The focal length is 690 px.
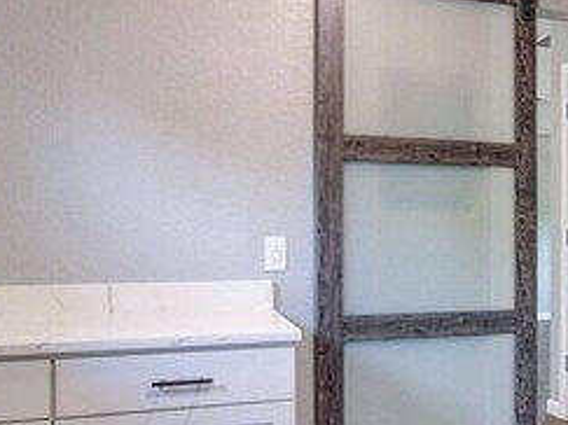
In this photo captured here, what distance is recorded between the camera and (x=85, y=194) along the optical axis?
8.36ft

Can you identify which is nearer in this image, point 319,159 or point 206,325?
point 206,325

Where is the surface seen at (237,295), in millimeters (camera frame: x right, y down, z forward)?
(-146, 301, 2574)

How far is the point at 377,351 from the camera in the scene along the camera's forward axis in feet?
8.64

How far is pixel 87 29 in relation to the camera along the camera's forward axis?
257cm

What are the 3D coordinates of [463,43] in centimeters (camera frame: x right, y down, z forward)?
(74, -69, 274)

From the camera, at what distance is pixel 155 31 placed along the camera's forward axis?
260 centimetres

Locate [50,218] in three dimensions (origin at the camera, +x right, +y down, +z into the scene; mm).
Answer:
(-730, 26, 2528)

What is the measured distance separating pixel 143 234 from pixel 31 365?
703 millimetres

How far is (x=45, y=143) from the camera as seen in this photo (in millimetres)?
2540

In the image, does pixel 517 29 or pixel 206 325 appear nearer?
pixel 206 325

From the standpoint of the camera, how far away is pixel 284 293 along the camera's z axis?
262 centimetres

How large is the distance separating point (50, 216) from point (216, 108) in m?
0.65

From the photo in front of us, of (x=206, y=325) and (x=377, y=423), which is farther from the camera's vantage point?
(x=377, y=423)

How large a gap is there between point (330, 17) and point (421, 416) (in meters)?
1.58

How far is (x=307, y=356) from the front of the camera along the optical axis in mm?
2615

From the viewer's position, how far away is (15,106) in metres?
2.54

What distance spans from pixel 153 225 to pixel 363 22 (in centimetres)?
108

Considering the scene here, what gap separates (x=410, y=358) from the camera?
266 centimetres

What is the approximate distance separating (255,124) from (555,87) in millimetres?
2327

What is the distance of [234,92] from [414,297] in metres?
1.02
